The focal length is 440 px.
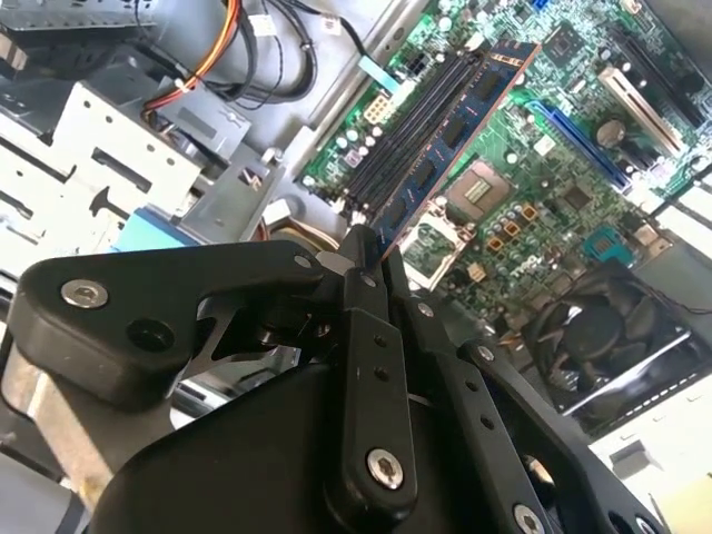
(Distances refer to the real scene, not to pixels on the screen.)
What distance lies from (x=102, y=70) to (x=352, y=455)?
0.929ft

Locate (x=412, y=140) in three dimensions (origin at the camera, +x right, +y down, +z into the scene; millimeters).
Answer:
(43, -95, 332)

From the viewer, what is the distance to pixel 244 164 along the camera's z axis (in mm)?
318

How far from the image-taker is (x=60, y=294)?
66 mm

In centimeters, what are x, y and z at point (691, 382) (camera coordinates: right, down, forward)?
(19.2, 6.6, 24.9)

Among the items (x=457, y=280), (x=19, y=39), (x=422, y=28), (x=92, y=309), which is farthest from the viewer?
(x=457, y=280)

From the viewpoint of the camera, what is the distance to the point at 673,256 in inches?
12.81

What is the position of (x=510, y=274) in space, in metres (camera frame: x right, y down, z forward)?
(0.139, 0.007, 0.395)

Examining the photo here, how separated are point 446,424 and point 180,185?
17.5 cm

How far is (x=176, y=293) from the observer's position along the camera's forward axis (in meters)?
0.079

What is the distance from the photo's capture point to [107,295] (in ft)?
0.232

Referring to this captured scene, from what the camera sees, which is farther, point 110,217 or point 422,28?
point 422,28

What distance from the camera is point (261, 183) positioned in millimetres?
310

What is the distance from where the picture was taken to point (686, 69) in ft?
1.002

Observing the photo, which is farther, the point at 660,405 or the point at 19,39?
the point at 660,405

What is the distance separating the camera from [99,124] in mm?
195

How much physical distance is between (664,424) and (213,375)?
0.280m

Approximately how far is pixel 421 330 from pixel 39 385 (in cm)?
7.8

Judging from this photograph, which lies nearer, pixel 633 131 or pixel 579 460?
pixel 579 460

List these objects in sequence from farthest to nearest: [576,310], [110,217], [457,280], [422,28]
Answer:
[457,280], [576,310], [422,28], [110,217]

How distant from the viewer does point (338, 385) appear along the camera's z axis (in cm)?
7.9

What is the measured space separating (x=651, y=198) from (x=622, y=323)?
0.130 metres

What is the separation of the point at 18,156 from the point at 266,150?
166mm
